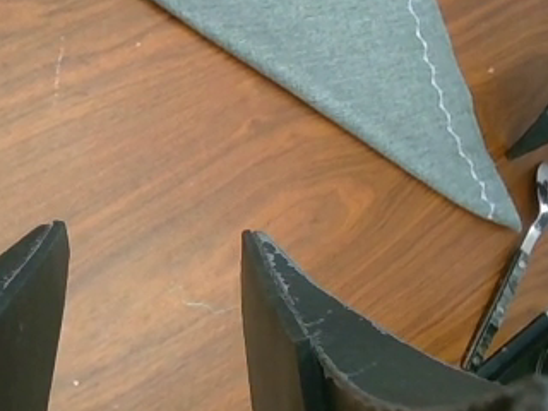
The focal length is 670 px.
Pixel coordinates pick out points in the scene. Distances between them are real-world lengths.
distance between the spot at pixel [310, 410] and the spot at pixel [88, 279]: 35.7 centimetres
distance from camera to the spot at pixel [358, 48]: 53.4 centimetres
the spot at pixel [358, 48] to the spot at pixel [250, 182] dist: 14.9 centimetres
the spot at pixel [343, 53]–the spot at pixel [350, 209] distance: 12.2 centimetres
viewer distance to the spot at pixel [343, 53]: 52.6 centimetres
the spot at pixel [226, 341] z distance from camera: 45.9 centimetres
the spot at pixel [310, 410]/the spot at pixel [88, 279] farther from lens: the spot at pixel [88, 279]
